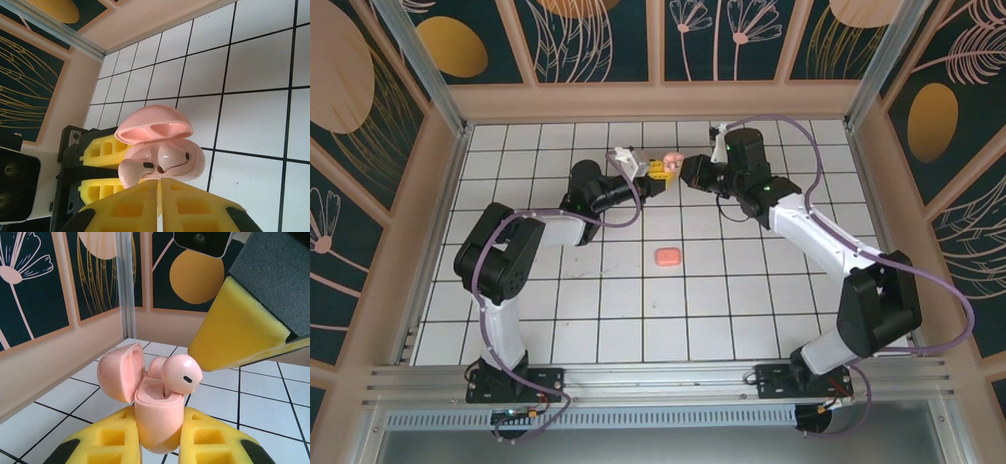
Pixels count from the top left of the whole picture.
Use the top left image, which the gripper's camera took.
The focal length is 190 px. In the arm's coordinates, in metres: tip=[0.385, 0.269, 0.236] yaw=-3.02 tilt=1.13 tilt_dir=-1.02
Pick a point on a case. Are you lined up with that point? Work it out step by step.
Case: at (194, 159)
Spot straight below the gripper: (277, 206)
Gap right in the image ≈ 0.009 m (measured parallel to the ground, though from here the point appears left of the landing spot)
Gap up in the image ≈ 0.016 m
Image right, in the arm's axes = (cos(yaw), sin(yaw)) = (cos(-3.02), sin(-3.02)) = (-0.993, -0.121)
Image up, in the arm's axes = (-sin(yaw), cos(yaw)) = (0.121, -0.993)
Move = gap right × image right + gap up × image up = 0.009 × (-0.993, -0.121) + 0.016 × (0.121, -0.993) = (-0.007, -0.017) m
New position = tip + move = (0.385, 0.269) + (-0.007, -0.017) = (0.378, 0.252) m
Length of the move = √((-0.007)² + (-0.017)²) = 0.018 m
Lined up (within 0.02 m)? 0.018 < 0.02, so yes
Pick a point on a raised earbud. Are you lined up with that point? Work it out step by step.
Raised earbud: at (135, 170)
Spot straight below the gripper: (277, 206)
Gap right in the image ≈ -0.014 m
Gap up in the image ≈ 0.011 m
Image right, in the arm's axes = (cos(yaw), sin(yaw)) = (cos(-3.02), sin(-3.02)) = (-0.993, -0.121)
Image up, in the arm's axes = (-sin(yaw), cos(yaw)) = (0.121, -0.993)
Move = gap right × image right + gap up × image up = -0.014 × (-0.993, -0.121) + 0.011 × (0.121, -0.993) = (0.015, -0.009) m
New position = tip + move = (0.385, 0.269) + (0.015, -0.009) = (0.400, 0.260) m
Length of the move = √(0.015² + (-0.009)²) = 0.017 m
Lined up (within 0.02 m)? 0.017 < 0.02, so yes
